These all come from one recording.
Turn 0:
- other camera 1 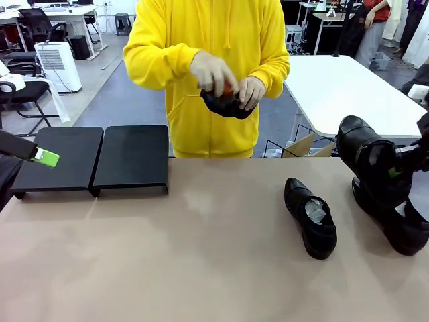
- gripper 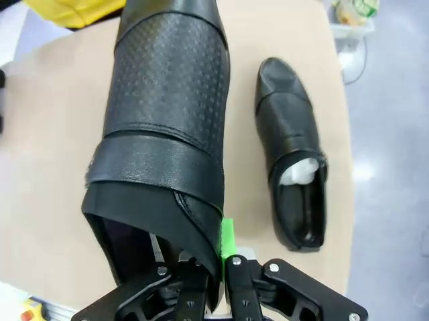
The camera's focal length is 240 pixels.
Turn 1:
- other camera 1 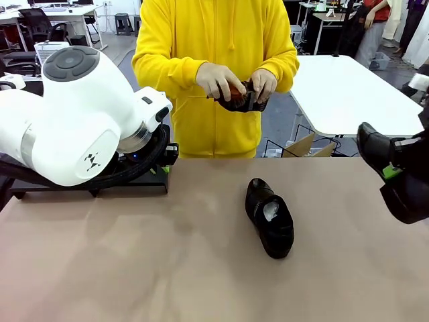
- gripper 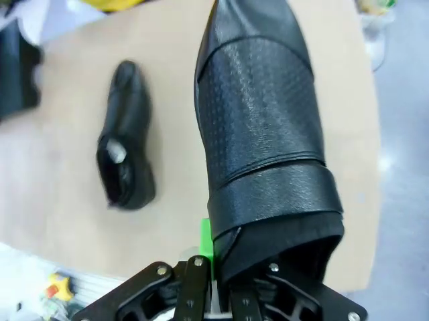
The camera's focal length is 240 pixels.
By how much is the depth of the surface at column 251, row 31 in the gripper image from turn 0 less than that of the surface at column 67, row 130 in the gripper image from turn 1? 10.6 centimetres
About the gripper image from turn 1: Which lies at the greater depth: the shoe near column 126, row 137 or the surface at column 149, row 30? The surface at column 149, row 30
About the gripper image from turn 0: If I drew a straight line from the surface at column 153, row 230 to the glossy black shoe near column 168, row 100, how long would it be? 5.4 centimetres
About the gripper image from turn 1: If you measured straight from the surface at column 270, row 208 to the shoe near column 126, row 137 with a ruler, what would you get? 29.8 centimetres
